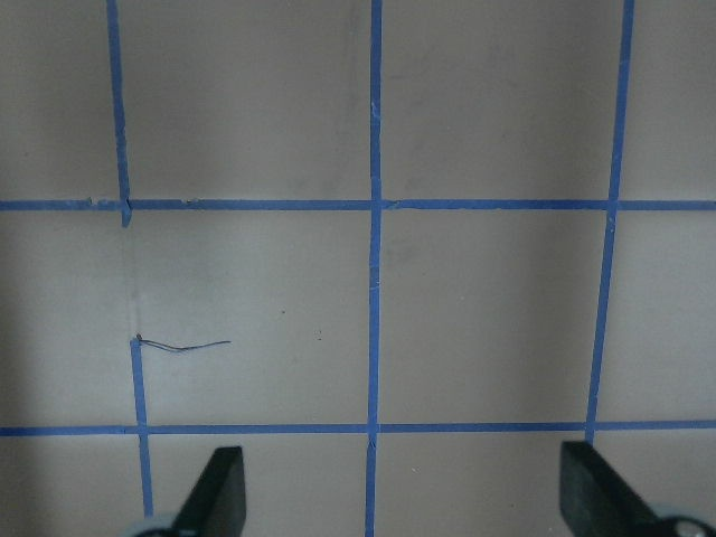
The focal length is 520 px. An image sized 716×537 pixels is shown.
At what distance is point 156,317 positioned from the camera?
0.53 metres

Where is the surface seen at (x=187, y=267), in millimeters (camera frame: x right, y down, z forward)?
(-175, -1, 526)

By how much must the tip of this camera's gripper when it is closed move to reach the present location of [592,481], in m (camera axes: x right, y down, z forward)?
(0.044, -0.006, -0.035)

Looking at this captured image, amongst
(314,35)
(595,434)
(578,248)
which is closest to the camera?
(314,35)

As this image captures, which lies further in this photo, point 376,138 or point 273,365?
point 273,365

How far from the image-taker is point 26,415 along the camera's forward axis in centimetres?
55.1

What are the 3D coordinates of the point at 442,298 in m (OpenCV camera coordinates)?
(0.085, 0.031, 0.538)

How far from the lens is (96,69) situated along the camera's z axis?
19.20 inches

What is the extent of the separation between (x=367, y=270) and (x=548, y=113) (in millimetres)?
234

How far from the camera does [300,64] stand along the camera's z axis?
0.49 metres

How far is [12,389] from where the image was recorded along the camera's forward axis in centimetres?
54.5

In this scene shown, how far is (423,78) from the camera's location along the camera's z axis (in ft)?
1.63

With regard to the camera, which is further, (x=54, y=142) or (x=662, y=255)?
(x=662, y=255)

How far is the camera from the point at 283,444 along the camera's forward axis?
565mm

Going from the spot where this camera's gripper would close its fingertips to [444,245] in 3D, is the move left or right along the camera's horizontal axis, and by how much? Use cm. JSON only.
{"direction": "right", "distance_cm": 7.4}

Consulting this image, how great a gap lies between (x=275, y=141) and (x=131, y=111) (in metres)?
0.14

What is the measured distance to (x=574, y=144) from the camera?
512 mm

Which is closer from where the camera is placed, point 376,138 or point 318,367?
point 376,138

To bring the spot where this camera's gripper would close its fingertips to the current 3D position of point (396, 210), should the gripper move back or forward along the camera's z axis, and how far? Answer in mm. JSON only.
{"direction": "forward", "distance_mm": 360}

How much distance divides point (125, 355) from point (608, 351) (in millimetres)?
508

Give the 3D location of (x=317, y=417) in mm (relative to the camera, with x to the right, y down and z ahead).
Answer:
(-46, 161, 560)

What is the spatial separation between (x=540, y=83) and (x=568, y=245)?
163 mm

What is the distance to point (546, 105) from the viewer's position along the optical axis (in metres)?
0.50

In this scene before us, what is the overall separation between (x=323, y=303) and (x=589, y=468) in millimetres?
419

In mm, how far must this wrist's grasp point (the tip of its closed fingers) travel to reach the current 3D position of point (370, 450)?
432

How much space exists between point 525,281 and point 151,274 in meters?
0.38

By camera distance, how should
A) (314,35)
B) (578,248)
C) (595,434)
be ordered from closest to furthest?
(314,35), (578,248), (595,434)
